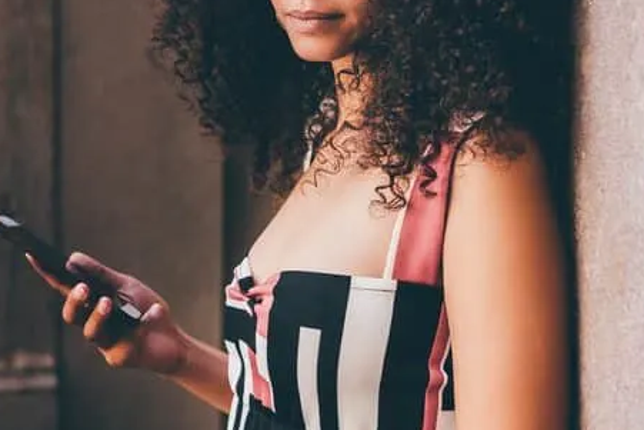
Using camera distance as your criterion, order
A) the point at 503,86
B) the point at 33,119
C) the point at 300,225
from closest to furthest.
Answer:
the point at 503,86
the point at 300,225
the point at 33,119

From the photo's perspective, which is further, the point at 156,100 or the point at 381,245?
the point at 156,100

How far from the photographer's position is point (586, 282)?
1410mm

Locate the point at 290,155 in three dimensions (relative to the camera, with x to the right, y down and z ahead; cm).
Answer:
(-4, -8, 197)

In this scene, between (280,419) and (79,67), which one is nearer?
(280,419)

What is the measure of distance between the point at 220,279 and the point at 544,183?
3.08m

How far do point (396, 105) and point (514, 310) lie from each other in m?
0.25

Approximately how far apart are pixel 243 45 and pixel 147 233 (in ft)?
8.18

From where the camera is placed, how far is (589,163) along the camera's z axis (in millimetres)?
1406

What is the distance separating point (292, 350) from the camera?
1544 millimetres

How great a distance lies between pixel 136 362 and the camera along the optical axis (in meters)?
2.01

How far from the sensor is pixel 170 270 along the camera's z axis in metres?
4.35

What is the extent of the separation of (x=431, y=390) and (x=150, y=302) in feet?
2.23

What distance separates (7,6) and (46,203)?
0.60 metres

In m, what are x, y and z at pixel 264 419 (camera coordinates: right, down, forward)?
(-0.07, 0.23, 1.65)

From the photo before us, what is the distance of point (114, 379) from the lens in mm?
4362

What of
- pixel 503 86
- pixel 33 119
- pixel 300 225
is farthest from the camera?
pixel 33 119

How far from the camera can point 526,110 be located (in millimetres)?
1427

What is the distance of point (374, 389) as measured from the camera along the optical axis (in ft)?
4.94

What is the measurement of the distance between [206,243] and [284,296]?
2856 millimetres

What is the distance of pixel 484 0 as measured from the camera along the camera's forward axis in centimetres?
139

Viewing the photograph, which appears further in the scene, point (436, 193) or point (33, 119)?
point (33, 119)

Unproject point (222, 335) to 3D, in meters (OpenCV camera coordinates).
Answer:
(-0.30, 0.36, 4.34)
